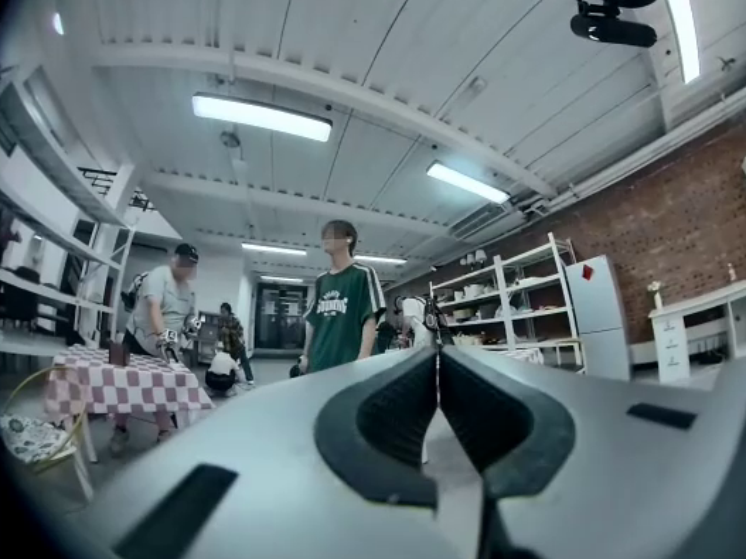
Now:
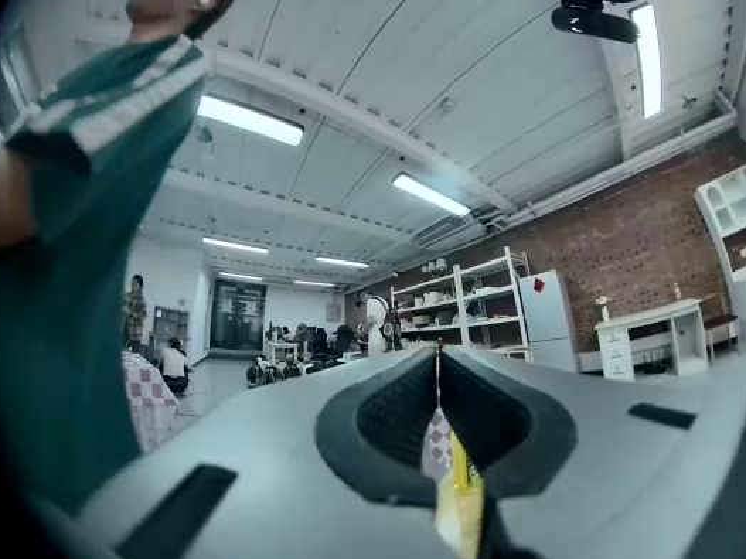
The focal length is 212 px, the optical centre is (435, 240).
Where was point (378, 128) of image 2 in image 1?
[408, 116]
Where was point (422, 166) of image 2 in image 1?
[456, 153]
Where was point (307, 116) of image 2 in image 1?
[335, 111]
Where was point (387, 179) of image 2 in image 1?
[420, 169]
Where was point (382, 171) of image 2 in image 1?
[415, 162]
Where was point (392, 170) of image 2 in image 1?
[425, 160]
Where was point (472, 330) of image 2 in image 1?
[516, 323]
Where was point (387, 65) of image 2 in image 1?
[410, 49]
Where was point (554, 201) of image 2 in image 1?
[596, 181]
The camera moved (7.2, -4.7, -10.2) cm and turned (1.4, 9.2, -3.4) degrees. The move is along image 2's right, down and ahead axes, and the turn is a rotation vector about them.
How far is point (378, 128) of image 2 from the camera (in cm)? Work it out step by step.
Same point in image 1: (408, 116)
Lens distortion: too large to triangulate
Estimated depth ≈ 179.2 cm
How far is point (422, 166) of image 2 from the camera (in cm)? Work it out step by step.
Same point in image 1: (456, 153)
Lens distortion: small
Without the rotation = (456, 153) rotated by (-1.4, -9.2, 3.4) degrees = (427, 160)
Shift in y = 160 - 166 = -6 px, too small to triangulate
Estimated depth ≈ 257.1 cm
